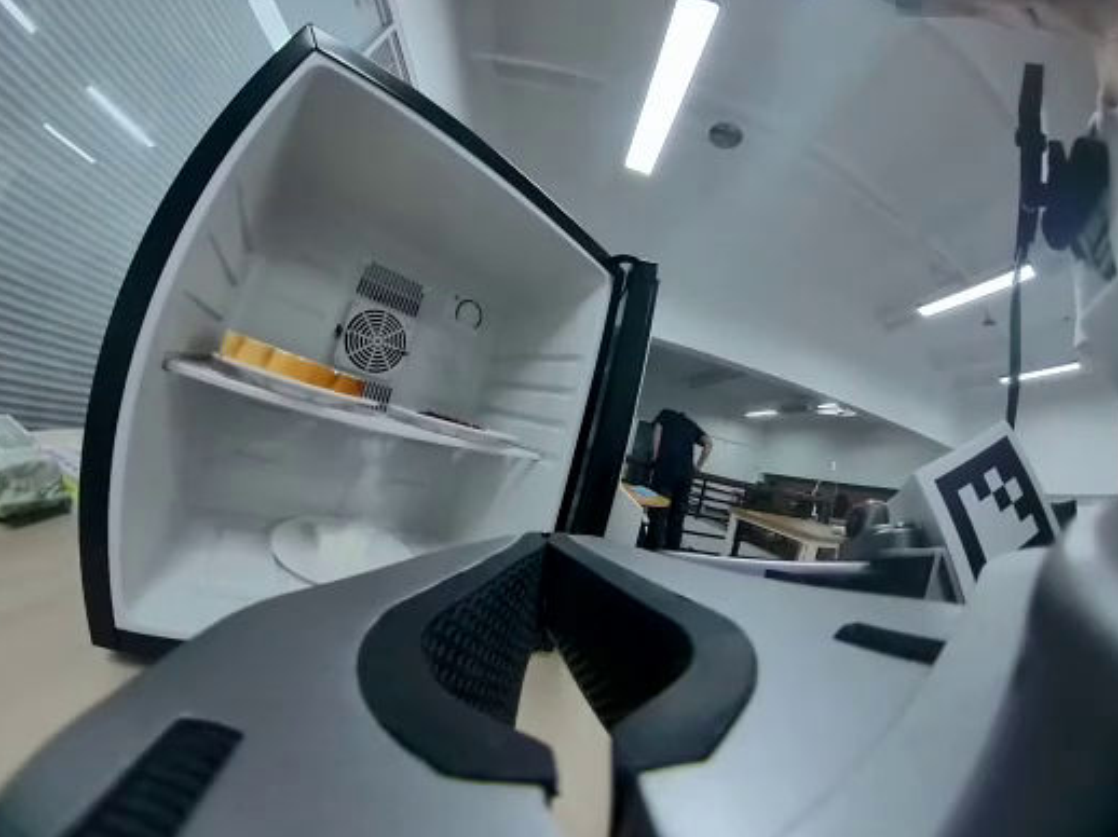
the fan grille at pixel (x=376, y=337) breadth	8.2 cm
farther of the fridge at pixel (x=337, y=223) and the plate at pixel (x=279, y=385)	the fridge
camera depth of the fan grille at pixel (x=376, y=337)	38.7 cm
